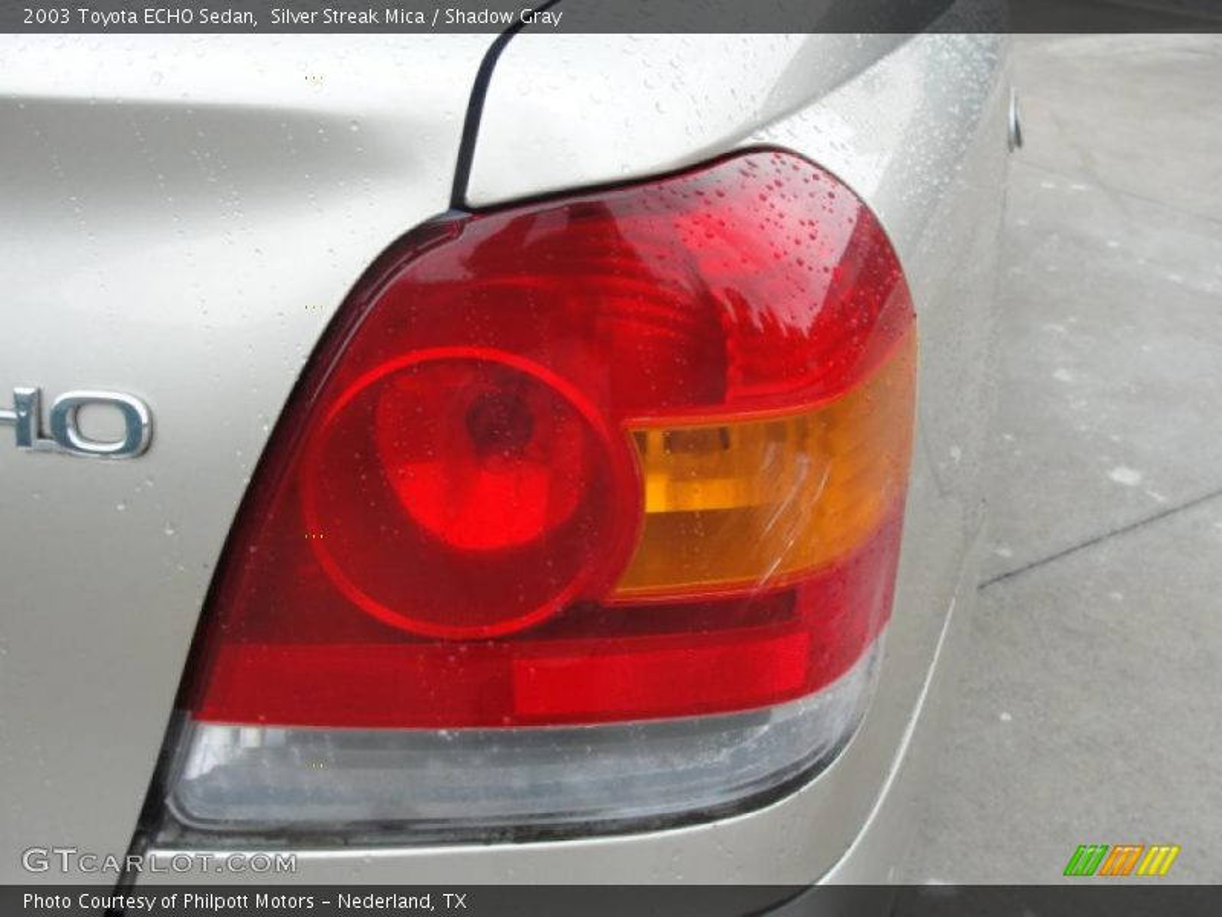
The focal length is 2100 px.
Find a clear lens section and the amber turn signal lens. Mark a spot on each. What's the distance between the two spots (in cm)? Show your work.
Clear lens section: pixel (506, 774), depth ≈ 83.2 cm
Amber turn signal lens: pixel (770, 489), depth ≈ 81.3 cm
Offset in the image plane ≈ 15.3 cm
Depth offset = 83.2 - 81.3 = 1.9 cm
Straight-line distance = sqrt(offset in the image plane^2 + depth offset^2) = sqrt(15.3^2 + 1.9^2) = 15.4 cm
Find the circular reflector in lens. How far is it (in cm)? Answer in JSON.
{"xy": [468, 494], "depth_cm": 79.4}
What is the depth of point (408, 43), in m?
0.792
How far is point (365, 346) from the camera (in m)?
0.780
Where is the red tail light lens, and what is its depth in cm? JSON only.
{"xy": [584, 469], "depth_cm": 79.6}
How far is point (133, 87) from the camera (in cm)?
77.9
